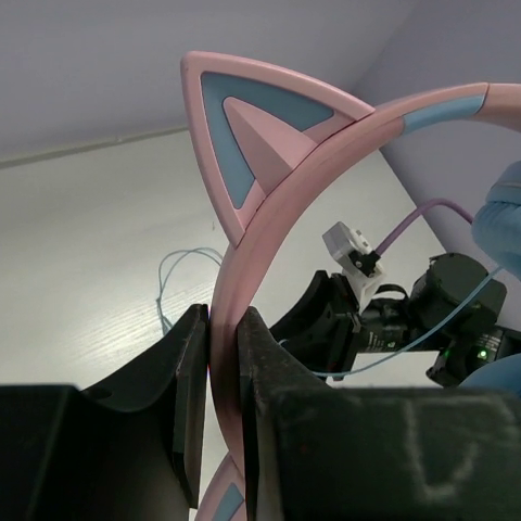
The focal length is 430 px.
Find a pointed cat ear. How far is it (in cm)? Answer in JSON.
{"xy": [259, 116], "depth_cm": 11.5}
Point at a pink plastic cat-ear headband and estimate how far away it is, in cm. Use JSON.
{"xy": [276, 132], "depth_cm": 11.7}
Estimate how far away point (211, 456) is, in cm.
56.0
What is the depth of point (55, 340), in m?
0.55
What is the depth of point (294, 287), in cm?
71.3
